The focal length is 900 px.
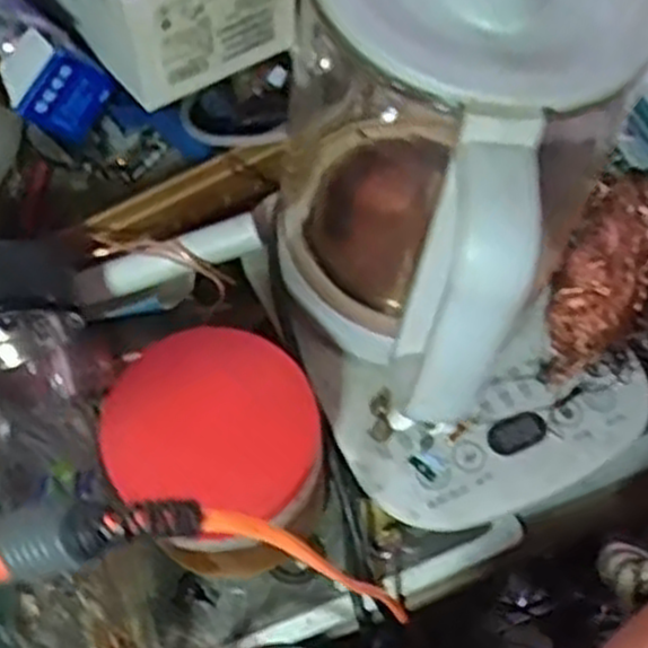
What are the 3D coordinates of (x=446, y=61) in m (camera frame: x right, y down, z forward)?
(0.042, -0.088, 0.316)

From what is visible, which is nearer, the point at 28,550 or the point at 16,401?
the point at 28,550

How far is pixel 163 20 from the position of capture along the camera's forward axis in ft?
1.50

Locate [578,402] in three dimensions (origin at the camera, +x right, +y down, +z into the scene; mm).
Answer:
(131, 41, 459)

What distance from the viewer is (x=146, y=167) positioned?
0.55 meters

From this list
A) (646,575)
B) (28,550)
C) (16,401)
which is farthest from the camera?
(16,401)

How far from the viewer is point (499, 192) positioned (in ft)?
1.02

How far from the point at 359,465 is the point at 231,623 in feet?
0.35

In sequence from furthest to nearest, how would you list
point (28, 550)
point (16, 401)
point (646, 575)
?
point (16, 401) → point (646, 575) → point (28, 550)

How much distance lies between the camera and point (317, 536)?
0.47m

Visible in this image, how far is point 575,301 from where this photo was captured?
0.45 meters

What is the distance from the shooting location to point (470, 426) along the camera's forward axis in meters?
0.45

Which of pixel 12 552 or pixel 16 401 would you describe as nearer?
pixel 12 552

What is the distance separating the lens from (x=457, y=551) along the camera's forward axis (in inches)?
18.04

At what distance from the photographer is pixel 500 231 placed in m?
0.31

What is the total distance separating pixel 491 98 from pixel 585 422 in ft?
0.68

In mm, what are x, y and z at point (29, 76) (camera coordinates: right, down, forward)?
(-151, -126, 481)

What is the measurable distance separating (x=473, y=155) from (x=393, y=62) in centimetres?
4.1

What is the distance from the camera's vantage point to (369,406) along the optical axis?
44.8 centimetres

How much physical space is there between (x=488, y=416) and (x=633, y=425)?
0.08 meters

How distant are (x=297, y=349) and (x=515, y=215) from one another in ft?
0.60

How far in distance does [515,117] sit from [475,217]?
1.41 inches

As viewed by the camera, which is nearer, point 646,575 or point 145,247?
point 646,575
